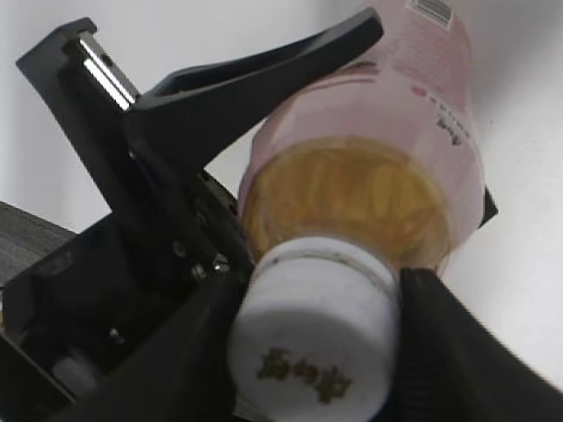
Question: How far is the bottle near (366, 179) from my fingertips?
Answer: 1.2 in

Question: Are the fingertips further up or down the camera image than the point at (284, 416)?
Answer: up

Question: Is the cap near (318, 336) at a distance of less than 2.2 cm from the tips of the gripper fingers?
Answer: no

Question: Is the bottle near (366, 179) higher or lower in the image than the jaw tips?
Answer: higher

